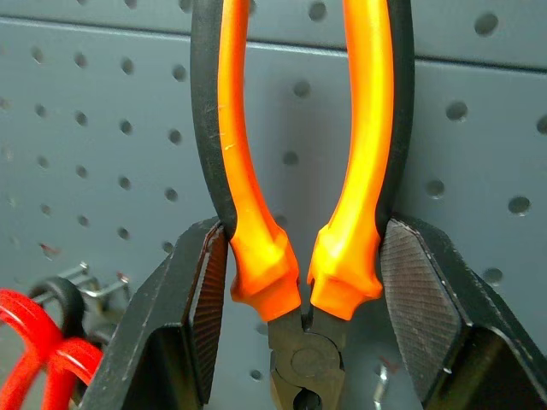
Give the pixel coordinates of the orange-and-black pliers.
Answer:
(350, 231)

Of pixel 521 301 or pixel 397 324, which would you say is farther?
pixel 521 301

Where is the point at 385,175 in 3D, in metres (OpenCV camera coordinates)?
(0.028, -0.007, 0.079)

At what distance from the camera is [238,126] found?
77mm

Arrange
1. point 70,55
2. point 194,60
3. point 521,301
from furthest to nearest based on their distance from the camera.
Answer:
point 70,55 → point 521,301 → point 194,60

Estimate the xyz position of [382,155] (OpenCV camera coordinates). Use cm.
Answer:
(2.6, -1.1, 7.7)

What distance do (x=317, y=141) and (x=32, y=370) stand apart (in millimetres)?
142

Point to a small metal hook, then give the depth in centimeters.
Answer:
(90, 278), 16.6 centimeters

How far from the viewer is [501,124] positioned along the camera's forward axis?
10.3 cm

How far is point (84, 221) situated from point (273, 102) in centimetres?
10.6

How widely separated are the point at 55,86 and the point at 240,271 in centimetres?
12.3

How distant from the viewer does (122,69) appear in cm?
13.2

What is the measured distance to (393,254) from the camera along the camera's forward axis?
85 mm

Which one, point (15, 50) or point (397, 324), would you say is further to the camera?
point (15, 50)

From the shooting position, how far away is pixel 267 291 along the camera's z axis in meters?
0.087

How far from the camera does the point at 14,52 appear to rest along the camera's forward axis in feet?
0.476

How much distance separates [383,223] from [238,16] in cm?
5.9

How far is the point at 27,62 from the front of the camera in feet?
0.474

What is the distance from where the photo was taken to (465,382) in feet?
0.201
